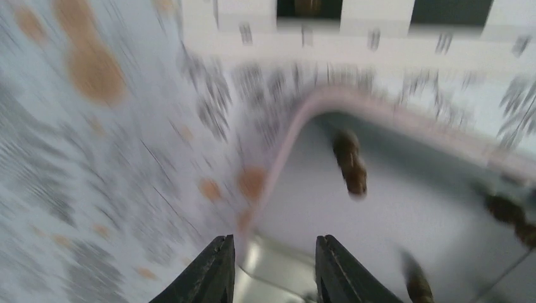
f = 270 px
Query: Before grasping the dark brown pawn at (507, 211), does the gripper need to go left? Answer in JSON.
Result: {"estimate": false}
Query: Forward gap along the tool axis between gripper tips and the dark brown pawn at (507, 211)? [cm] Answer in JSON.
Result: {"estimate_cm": 6.4}
